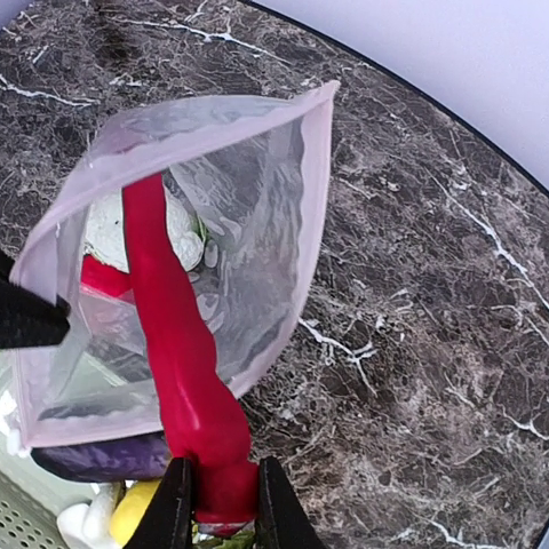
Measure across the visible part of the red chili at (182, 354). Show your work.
Physical size ≈ 1.9 cm
Opposite edges: (151, 365), (214, 343)
Size in the image = sqrt((214 - 151)^2 + (365 - 343)^2) = 67 px
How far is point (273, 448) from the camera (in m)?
0.360
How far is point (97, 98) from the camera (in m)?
0.452
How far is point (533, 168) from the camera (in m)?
0.455
